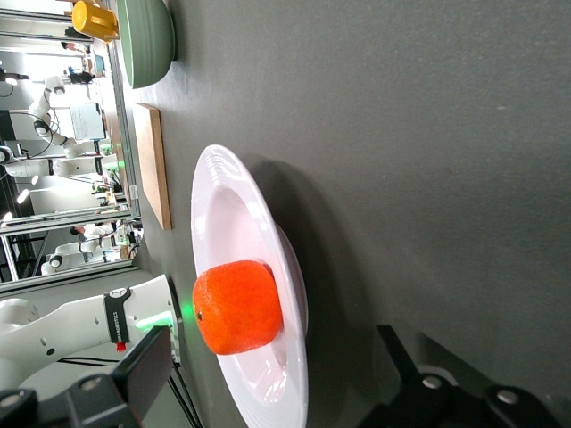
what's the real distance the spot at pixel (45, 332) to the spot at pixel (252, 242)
I get 64.2 centimeters.
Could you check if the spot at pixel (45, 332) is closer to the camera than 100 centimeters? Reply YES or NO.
YES
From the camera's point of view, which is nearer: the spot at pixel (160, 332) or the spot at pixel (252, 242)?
The spot at pixel (160, 332) is closest.
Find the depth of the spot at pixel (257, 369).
I'd say 26.9 centimeters.
